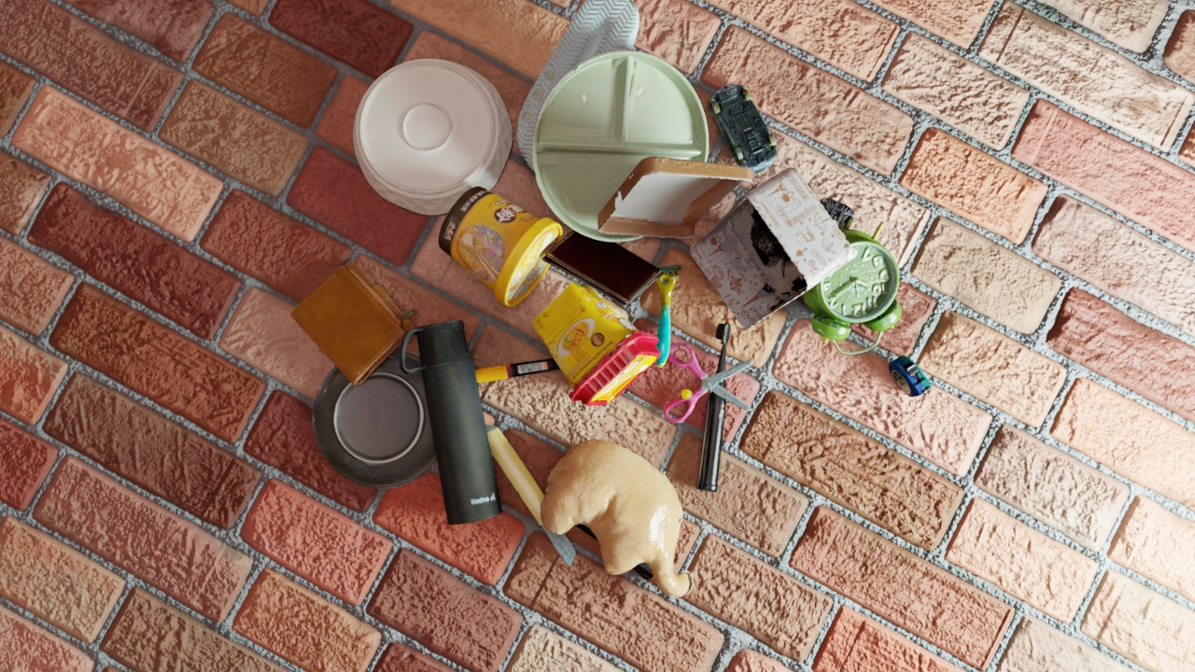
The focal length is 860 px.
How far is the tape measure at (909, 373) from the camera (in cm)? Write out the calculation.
Edges: (892, 359), (925, 392)
Actual span parallel to the image plane ≈ 5.8 cm
Apparent span = √((925 - 892)² + (392 - 359)²) = 47 px
Distance from the camera = focal length × actual span / apparent span = 860 × 5.8 / 47 = 106.1 cm
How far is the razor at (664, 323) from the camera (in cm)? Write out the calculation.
Edges: (670, 266), (659, 366)
Actual span parallel to the image plane ≈ 12.7 cm
Apparent span = √((670 - 659)² + (366 - 266)²) = 101 px
Distance from the camera = focal length × actual span / apparent span = 860 × 12.7 / 101 = 108.1 cm
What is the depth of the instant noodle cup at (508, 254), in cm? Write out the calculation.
Edges: (450, 209), (546, 273)
Actual span parallel to the image plane ≈ 14.1 cm
Apparent span = √((546 - 450)² + (273 - 209)²) = 115 px
Distance from the camera = focal length × actual span / apparent span = 860 × 14.1 / 115 = 105.4 cm
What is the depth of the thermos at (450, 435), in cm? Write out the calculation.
Edges: (426, 324), (479, 520)
Actual span parallel to the image plane ≈ 24.8 cm
Apparent span = √((479 - 426)² + (520 - 324)²) = 203 px
Distance from the camera = focal length × actual span / apparent span = 860 × 24.8 / 203 = 105.1 cm
